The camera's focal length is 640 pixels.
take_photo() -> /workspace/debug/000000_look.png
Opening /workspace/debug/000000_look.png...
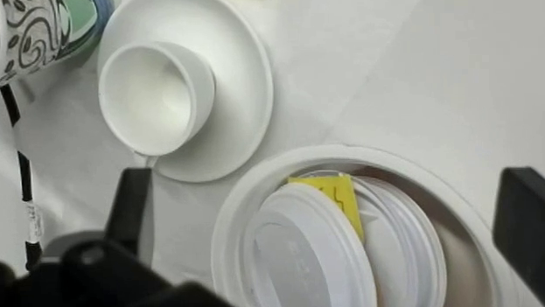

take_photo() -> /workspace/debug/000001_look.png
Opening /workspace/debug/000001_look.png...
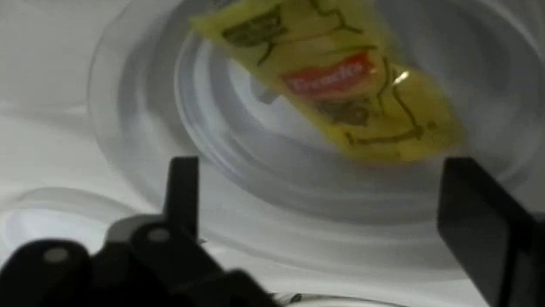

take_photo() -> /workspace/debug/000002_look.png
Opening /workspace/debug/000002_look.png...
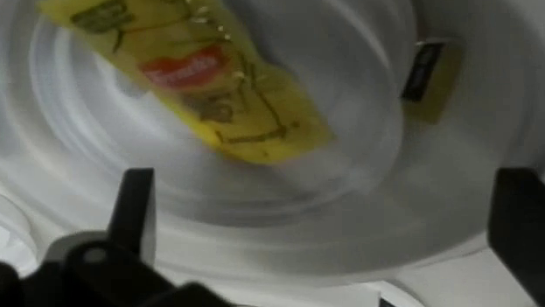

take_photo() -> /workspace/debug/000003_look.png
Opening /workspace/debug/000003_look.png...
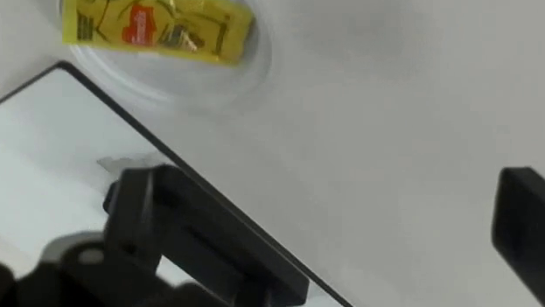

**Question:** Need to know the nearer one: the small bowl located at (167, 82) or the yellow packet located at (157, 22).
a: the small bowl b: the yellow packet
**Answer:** b

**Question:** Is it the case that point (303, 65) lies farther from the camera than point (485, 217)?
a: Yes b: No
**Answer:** b

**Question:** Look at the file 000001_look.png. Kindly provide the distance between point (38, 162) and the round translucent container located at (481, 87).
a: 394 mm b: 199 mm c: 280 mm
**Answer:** b

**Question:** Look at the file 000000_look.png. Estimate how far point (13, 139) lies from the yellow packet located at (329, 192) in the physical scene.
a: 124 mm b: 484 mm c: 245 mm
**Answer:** c

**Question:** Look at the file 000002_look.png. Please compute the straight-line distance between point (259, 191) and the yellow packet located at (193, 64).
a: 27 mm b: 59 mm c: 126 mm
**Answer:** b

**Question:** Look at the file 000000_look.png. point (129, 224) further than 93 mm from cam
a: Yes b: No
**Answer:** a

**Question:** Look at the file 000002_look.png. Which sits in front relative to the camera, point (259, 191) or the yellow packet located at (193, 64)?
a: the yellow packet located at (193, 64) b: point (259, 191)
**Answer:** a

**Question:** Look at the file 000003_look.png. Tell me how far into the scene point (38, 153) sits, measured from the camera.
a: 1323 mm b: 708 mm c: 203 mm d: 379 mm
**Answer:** d

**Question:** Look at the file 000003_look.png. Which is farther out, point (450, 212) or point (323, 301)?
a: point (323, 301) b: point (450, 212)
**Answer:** a

